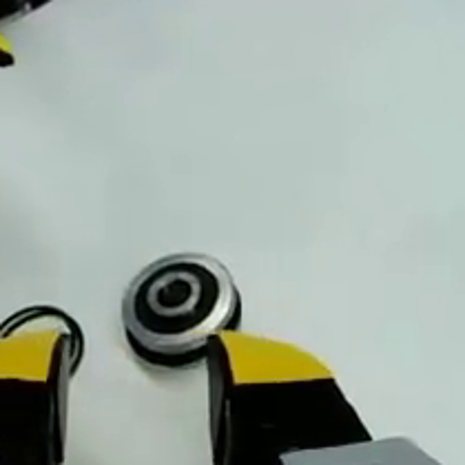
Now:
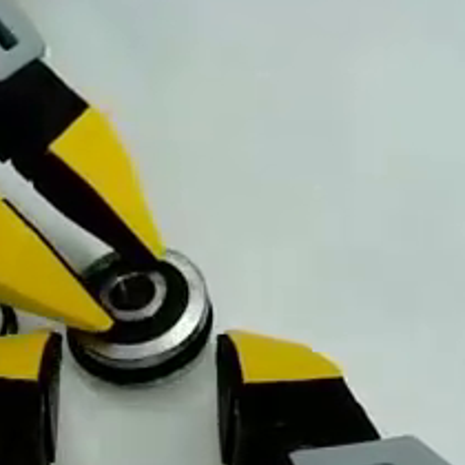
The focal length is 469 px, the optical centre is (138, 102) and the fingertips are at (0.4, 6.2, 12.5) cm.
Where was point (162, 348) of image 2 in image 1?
[200, 334]
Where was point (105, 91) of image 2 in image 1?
[118, 114]
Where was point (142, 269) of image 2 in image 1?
[178, 271]
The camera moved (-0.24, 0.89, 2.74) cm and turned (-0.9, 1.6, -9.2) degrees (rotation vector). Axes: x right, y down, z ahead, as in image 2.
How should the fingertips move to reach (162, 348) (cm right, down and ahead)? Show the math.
Match in image 1: (200, 334)
Lens distortion: too large to triangulate
Estimated depth: about 11.0 cm
Right of the camera: about 0.6 cm
Down from the camera: about 6.4 cm
Offset = (right, down, depth) - fingertips = (0.6, 6.4, 11.0) - (0.4, 6.2, 12.5) = (0.2, 0.2, -1.5) cm
Between the fingers? yes
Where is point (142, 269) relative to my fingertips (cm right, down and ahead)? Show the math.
Match in image 1: (178, 271)
Lens distortion: small
With the camera's turn undone = (178, 271) rotated by (0.9, -1.6, 9.2) degrees = (138, 266)
Parallax in x = 138 - 142 = -4 px, too small to triangulate
Estimated depth: about 13.1 cm
Right of the camera: about 0.1 cm
Down from the camera: about 4.9 cm
Offset = (right, down, depth) - fingertips = (0.1, 4.9, 13.1) - (0.4, 6.2, 12.5) = (-0.3, -1.3, 0.6) cm
Between the fingers? maybe
